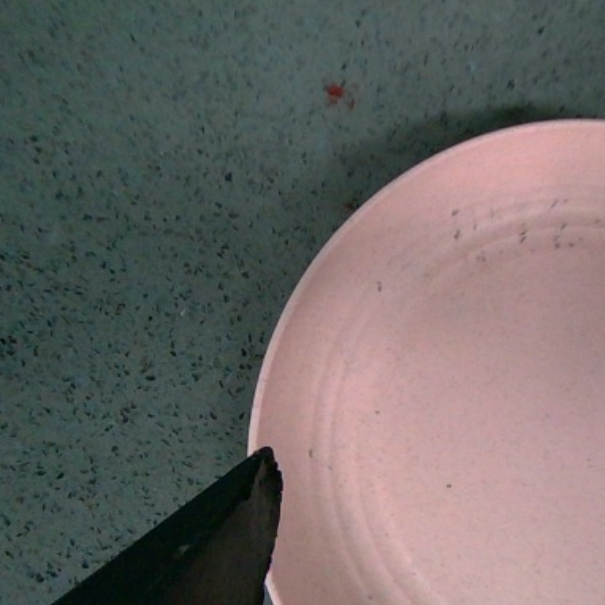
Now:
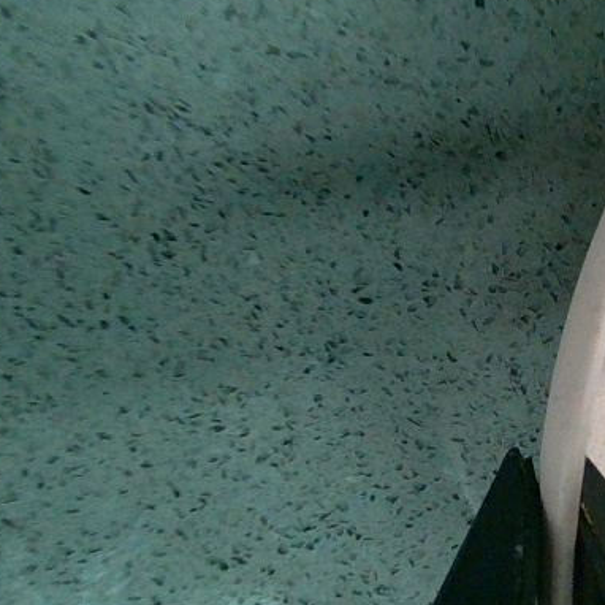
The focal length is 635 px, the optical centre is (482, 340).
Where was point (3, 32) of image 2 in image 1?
out of view
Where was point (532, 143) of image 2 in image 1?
[262, 266]
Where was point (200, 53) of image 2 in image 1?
[34, 223]
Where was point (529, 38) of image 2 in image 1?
[258, 200]
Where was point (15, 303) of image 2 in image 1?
out of view
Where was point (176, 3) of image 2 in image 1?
[20, 194]
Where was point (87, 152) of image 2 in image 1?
out of view
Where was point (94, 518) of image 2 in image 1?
out of view
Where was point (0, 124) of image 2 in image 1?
out of view
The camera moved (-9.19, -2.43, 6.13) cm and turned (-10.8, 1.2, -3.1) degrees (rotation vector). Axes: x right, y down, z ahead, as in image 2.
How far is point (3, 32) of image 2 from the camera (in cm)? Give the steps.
Match in image 1: out of view, so can't triangulate
Estimated depth ≈ 13.1 cm
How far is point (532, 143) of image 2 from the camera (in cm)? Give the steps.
Match in image 1: (262, 266)
Lens distortion: small
With the camera's turn undone = (262, 266) rotated by (10.8, -1.2, 3.1) degrees = (245, 126)
Disparity in x = 245 - 532 = -287 px
Pixels from centre = 245 - 482 = -237 px
Depth = (focal length · move right - pixels from centre · move ahead) / disparity = (635 · (-9.19) - (-237) · 6.13) / (-287) = (-5835.65 - (-1452.81)) / (-287) = -4382.84 / (-287) = 15.3 cm
